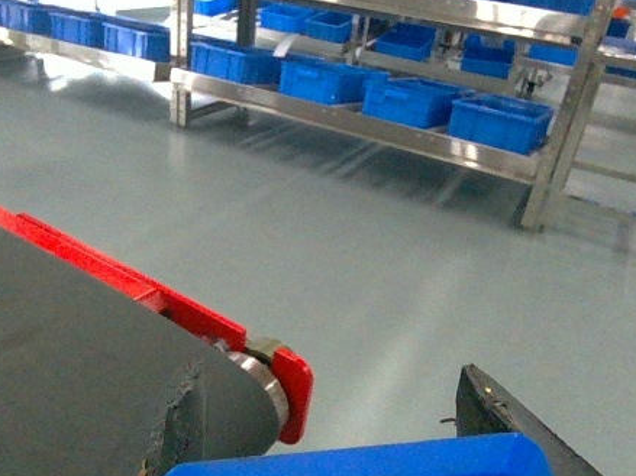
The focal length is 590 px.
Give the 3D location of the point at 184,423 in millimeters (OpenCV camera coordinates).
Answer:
(-21, 29, 88)

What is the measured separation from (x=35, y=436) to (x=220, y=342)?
7.16 inches

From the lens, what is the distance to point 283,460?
0.065 m

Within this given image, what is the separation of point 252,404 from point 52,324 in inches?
7.16

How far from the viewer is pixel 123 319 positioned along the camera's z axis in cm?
49.7

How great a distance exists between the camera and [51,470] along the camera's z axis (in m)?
0.353

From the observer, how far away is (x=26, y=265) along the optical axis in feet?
1.804

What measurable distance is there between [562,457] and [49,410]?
397 mm

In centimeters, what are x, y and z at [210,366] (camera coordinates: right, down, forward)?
(-8.7, 10.4, 46.6)

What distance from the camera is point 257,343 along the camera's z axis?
1.737 ft

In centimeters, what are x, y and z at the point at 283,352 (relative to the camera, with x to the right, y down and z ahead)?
(-3.1, 9.9, 50.3)

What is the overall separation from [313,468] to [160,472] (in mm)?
23

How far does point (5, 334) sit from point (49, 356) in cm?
4.9

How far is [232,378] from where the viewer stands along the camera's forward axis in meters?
0.463

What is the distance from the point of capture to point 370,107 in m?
2.752

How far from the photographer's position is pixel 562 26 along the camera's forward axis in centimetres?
224.5

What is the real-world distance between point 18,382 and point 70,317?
0.281 feet

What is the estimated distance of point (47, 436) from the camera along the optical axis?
37.5 cm
